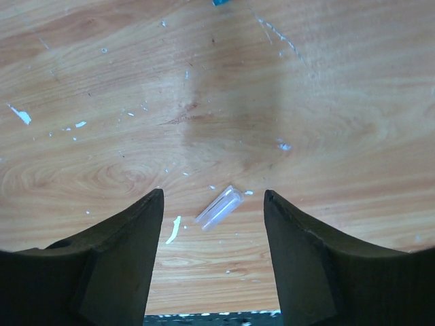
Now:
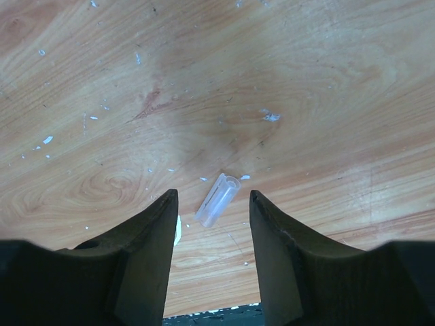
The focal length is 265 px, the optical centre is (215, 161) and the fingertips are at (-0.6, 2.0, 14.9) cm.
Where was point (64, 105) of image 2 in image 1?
[108, 98]
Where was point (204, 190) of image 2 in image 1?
[210, 197]
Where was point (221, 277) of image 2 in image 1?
[201, 282]
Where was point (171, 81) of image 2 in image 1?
[209, 99]
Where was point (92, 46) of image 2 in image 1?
[150, 55]
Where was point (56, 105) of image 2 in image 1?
[100, 96]
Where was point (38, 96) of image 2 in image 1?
[86, 85]
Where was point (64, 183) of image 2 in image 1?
[81, 166]
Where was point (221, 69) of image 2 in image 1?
[253, 99]
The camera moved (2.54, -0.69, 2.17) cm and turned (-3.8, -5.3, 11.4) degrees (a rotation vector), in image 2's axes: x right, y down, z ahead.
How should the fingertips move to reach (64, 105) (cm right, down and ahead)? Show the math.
In image 1: (108, 98)
Lens distortion: small
With the camera's turn undone = (108, 98) rotated by (3.8, 5.3, -11.4) degrees = (122, 101)
Parallax in x = 122 − 64 = 58 px
Pixels from centre = 122 − 215 = -93 px
Depth = (focal length × move right − pixels from centre × move ahead) ÷ parallax = (265 × 2.54 − (-93) × 2.17) ÷ 58 = (673.1 − (-201.81)) ÷ 58 = 874.91 ÷ 58 = 15.1 cm
Right of the camera = (x − centre x) × depth ÷ focal length = (64 − 215) × 15.1 ÷ 265 = -8.6 cm
Down from the camera = (y − centre y) × depth ÷ focal length = (105 − 161) × 15.1 ÷ 265 = -3.2 cm
Offset = (right, down, depth) − fingertips = (-8.6, -3.2, 15.1) − (-0.6, 2.0, 14.9) = (-8.0, -5.2, 0.2) cm
Between the fingers? no
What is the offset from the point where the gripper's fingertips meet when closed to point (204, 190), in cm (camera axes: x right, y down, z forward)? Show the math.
In image 1: (210, 197)
Lens distortion: small
With the camera's turn undone = (210, 197) rotated by (3.8, 5.3, -11.4) degrees = (240, 177)
Parallax in x = 240 − 204 = 36 px
Pixels from centre = 240 − 215 = 25 px
Depth = (focal length × move right − pixels from centre × move ahead) ÷ parallax = (265 × 2.54 − 25 × 2.17) ÷ 36 = (673.1 − 54.25) ÷ 36 = 618.85 ÷ 36 = 17.2 cm
Right of the camera = (x − centre x) × depth ÷ focal length = (204 − 215) × 17.2 ÷ 265 = -0.7 cm
Down from the camera = (y − centre y) × depth ÷ focal length = (190 − 161) × 17.2 ÷ 265 = 1.9 cm
Offset = (right, down, depth) − fingertips = (-0.7, 1.9, 17.2) − (-0.6, 2.0, 14.9) = (-0.1, -0.1, 2.3) cm
Between the fingers? no
